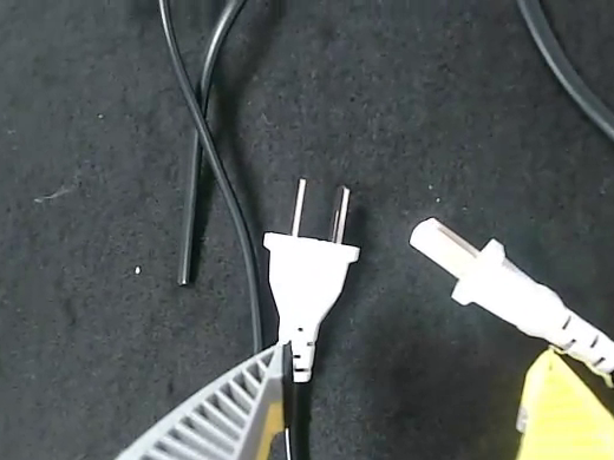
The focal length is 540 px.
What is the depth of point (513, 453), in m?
0.129
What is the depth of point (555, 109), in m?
0.138
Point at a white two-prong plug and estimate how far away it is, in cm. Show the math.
Position in the image: (307, 265)
Opposite edges: (271, 285), (346, 274)
Apparent size = √((346 − 271)² + (285 − 274)²) = 76 px
Physical size ≈ 2.0 cm
Depth = focal length × physical size / apparent size = 540 × 2.0 / 76 = 14.2 cm
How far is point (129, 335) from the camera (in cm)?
16.8
